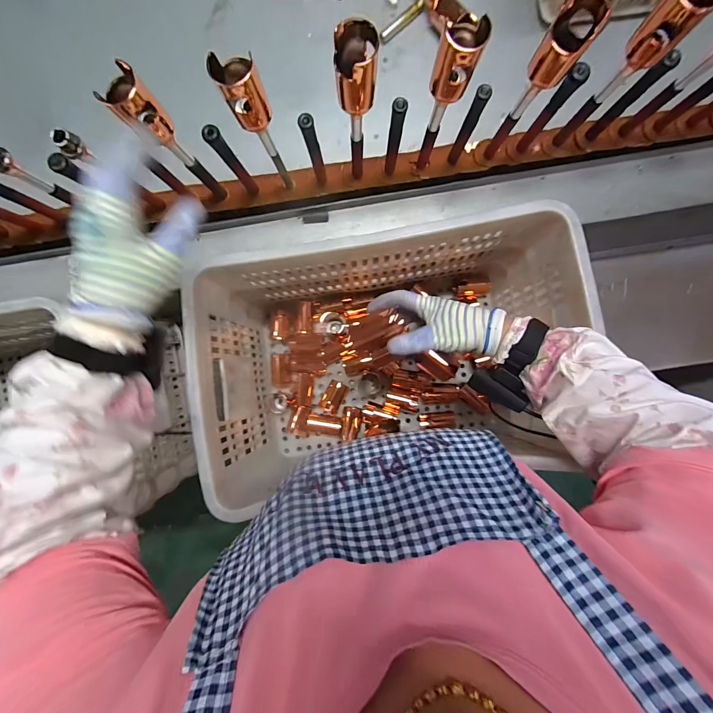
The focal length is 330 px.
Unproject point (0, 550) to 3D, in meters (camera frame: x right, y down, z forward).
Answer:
(-0.258, 0.141, 0.242)

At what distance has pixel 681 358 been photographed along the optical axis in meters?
0.695

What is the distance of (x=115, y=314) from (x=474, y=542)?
34.2cm

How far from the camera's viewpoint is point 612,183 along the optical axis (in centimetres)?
51.8

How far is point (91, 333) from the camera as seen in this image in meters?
0.287

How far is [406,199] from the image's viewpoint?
0.541 m

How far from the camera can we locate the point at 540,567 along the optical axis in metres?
0.211

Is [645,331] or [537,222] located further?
[645,331]

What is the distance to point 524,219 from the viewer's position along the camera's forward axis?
17.80 inches

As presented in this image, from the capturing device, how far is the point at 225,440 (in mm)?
489

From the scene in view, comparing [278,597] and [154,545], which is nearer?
[278,597]

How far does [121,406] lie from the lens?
0.998 feet

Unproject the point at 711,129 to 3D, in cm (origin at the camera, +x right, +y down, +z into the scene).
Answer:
(52.9, -33.8, 49.7)

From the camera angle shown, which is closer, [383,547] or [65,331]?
[383,547]

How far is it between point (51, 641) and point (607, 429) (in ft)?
1.524

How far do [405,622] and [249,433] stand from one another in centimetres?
43.6

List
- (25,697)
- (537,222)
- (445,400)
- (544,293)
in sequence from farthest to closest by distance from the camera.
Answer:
(445,400) → (544,293) → (537,222) → (25,697)

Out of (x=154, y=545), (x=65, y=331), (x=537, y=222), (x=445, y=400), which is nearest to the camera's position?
(x=65, y=331)

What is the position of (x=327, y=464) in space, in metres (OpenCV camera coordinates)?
(-0.026, 0.098, 0.302)

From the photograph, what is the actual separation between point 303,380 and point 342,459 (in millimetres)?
379

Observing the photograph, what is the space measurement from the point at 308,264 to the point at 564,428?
0.379 meters

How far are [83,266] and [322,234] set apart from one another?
0.343 metres

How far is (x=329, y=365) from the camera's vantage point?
697 millimetres
